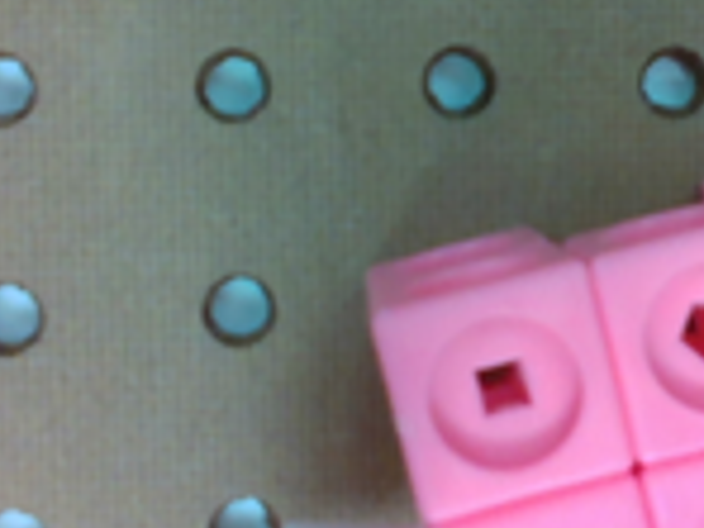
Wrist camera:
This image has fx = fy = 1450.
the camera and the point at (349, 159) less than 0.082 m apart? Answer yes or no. no
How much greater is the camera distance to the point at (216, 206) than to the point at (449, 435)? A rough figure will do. 0.04 m
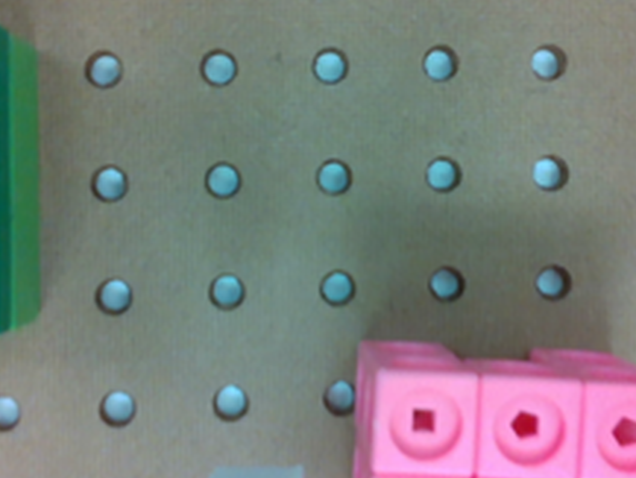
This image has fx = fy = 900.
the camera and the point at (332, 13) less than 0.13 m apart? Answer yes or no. no
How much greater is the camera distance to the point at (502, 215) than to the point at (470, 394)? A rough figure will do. 0.04 m
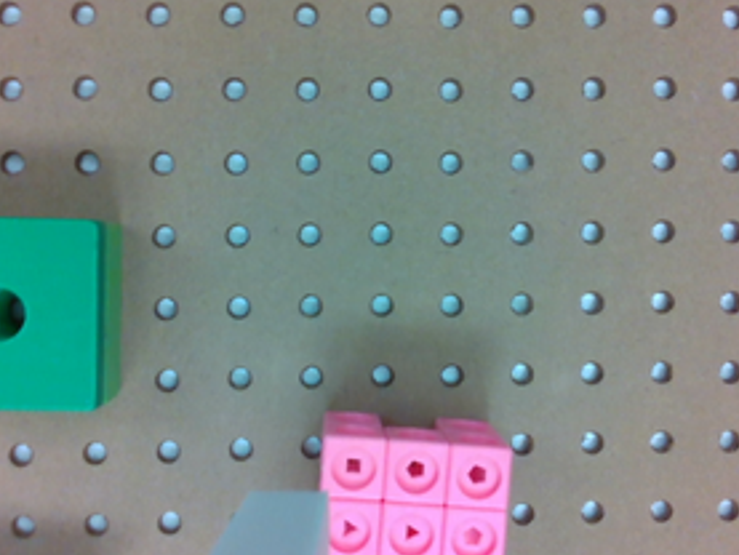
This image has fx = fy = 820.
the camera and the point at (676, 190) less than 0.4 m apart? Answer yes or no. yes
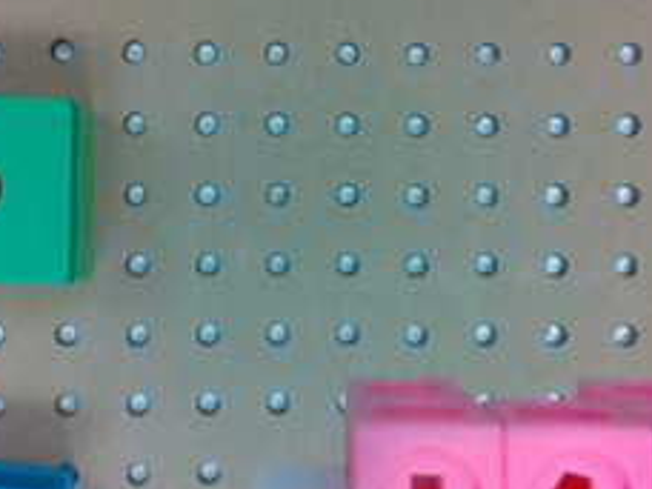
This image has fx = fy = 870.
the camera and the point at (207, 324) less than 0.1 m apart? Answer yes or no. no
